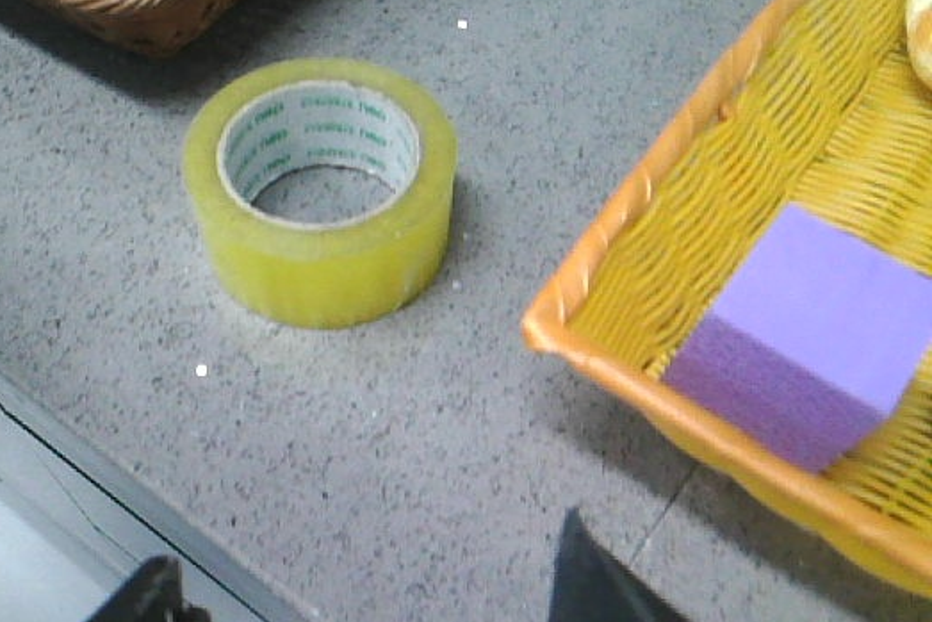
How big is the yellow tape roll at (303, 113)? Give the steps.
Physical size ≈ 11.7 cm
Edges: (319, 59), (319, 327)
Apparent size = 327 − 59 = 268 px
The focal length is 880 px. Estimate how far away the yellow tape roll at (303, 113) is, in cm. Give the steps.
Distance = focal length × physical size / apparent size = 880 × 11.7 / 268 = 38.4 cm
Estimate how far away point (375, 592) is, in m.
0.31
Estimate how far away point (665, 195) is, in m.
0.32
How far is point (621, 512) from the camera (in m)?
0.32
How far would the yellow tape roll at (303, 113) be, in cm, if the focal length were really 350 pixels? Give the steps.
Distance = focal length × physical size / apparent size = 350 × 11.7 / 268 = 15.3 cm
